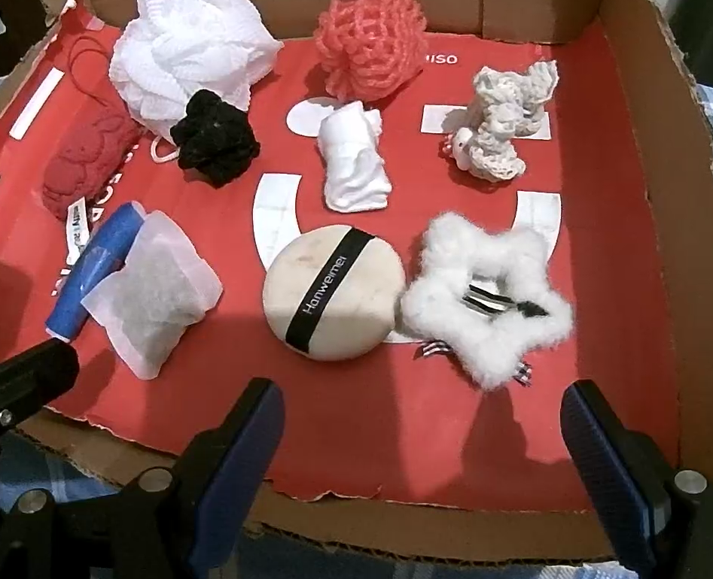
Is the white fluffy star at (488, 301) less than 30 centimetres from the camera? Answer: Yes
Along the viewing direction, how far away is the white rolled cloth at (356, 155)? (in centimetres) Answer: 18.8 centimetres
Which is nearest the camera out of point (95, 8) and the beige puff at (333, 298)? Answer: The beige puff at (333, 298)
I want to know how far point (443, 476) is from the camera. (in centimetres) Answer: 14.6 centimetres
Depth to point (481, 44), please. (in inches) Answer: 9.5 inches
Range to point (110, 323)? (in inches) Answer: 7.1 inches
